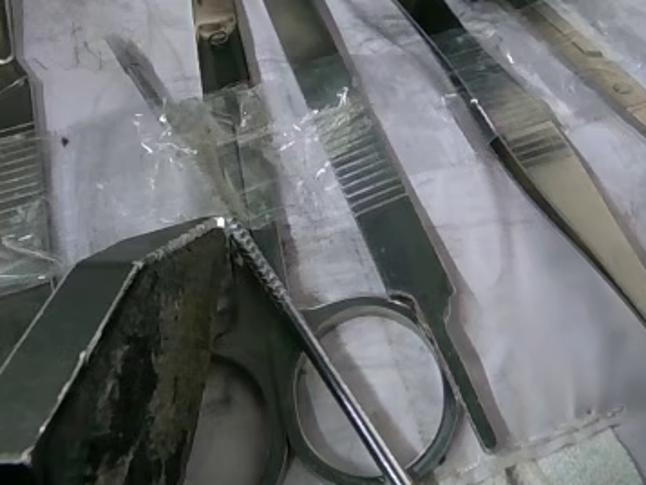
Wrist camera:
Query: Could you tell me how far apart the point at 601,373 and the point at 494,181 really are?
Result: 36 mm.
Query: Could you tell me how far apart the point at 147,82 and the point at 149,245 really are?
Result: 62 mm.
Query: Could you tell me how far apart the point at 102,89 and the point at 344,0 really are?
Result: 53 mm.
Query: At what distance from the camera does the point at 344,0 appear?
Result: 149 mm.
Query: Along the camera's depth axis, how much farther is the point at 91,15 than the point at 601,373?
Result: 64 mm.
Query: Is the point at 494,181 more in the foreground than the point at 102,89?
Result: Yes.
